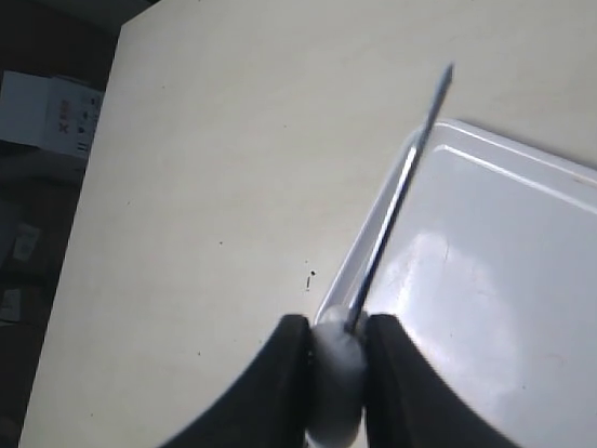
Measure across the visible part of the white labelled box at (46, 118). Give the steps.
True size ≈ 19.6 cm
Edge pixels: (39, 148), (56, 76)
Size in the image = √((56 − 39)² + (148 − 76)²) = 74 px
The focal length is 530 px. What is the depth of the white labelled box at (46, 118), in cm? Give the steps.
Distance from the camera = focal length × true size ÷ size in the image = 530 × 19.6 ÷ 74 = 140.4 cm
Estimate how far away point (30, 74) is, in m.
1.486
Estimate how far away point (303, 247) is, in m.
0.437
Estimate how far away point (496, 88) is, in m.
0.346
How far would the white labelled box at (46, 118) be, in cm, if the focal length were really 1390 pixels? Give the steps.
Distance from the camera = focal length × true size ÷ size in the image = 1390 × 19.6 ÷ 74 = 368.2 cm
